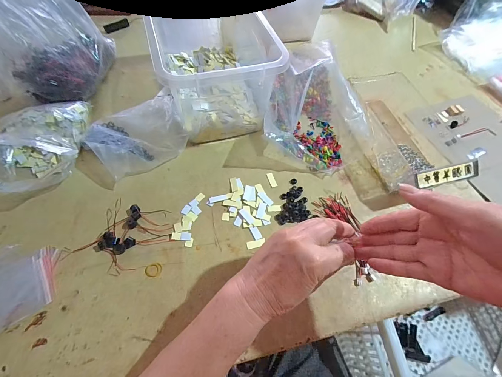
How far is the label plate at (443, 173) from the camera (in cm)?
37.4
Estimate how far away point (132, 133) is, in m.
0.383
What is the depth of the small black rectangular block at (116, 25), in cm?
62.0
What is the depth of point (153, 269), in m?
0.327
